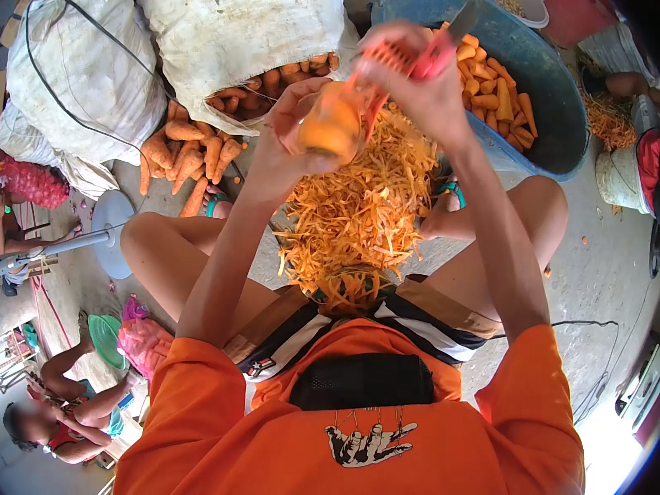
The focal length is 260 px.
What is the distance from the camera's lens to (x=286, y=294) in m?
0.444

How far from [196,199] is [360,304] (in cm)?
64.0

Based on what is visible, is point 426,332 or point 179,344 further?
point 426,332

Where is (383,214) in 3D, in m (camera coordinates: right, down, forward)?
(0.149, -0.092, 0.704)

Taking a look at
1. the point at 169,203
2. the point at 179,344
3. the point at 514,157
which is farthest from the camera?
the point at 169,203

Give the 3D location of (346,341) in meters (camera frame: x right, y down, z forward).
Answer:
(0.027, 0.144, 0.374)

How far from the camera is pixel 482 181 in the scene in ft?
0.724

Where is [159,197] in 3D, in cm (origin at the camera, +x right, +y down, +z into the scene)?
(-66.8, -20.2, 82.9)

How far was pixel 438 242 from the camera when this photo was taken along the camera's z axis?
0.781 m

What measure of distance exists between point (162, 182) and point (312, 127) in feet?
2.937

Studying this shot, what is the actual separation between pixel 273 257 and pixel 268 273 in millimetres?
58

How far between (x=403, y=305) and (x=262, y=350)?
0.253 m

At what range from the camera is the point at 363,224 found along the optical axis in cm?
70.6

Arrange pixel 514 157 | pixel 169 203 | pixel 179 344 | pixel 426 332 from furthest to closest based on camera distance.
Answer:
1. pixel 169 203
2. pixel 514 157
3. pixel 426 332
4. pixel 179 344

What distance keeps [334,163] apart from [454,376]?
0.367 metres

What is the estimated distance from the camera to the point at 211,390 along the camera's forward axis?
0.772 ft

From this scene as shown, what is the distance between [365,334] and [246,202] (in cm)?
26.3

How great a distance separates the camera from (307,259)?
0.781m

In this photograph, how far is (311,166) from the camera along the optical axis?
21.8 cm

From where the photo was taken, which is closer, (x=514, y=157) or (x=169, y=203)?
(x=514, y=157)

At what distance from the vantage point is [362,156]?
69.1cm

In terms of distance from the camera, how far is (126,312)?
3.011 ft
